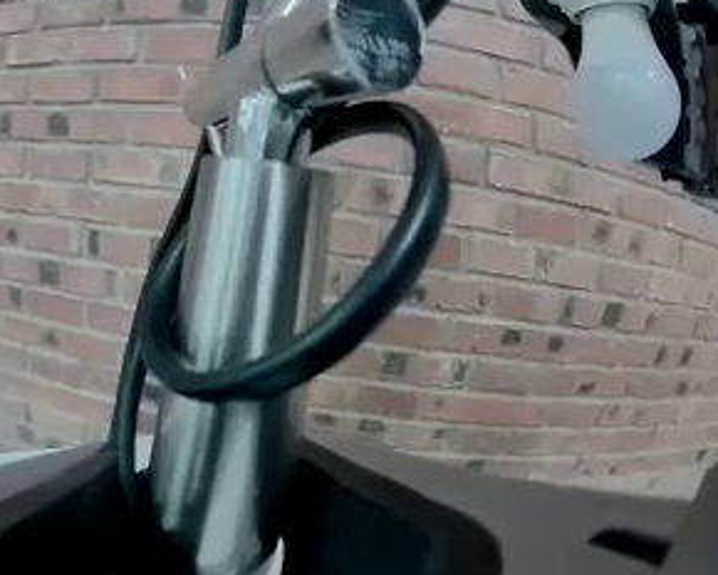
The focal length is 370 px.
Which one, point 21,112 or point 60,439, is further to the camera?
point 60,439

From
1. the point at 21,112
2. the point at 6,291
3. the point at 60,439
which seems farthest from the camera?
the point at 60,439

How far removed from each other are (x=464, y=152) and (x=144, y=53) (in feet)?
1.49

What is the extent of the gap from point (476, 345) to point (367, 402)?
184 millimetres

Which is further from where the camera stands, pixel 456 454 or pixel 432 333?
pixel 456 454

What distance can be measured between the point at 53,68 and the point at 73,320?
15.97 inches

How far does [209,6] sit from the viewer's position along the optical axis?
39.2 cm

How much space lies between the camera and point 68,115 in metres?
0.38

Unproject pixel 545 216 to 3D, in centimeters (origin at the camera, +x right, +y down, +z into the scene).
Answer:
(27.6, -9.6, 56.7)

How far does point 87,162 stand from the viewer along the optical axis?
41.0cm

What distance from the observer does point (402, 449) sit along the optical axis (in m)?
0.63

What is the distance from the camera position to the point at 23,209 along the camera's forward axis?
15.79 inches

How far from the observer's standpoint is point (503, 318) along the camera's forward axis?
597 mm

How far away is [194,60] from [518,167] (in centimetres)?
46.6

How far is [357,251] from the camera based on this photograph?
52.4cm

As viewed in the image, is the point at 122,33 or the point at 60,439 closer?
the point at 122,33

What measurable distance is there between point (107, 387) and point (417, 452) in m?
0.53

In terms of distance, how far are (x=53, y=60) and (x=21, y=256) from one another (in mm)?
321

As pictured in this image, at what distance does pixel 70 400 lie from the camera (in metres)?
0.51

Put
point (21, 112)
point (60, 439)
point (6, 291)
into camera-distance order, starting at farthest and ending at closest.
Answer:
point (60, 439) > point (6, 291) > point (21, 112)

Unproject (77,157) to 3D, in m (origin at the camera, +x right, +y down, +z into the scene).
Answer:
(-0.383, -0.189, 0.403)

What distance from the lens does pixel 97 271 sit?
45.6 cm

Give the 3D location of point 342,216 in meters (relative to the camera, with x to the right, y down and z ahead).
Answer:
(-0.019, -0.093, 0.507)
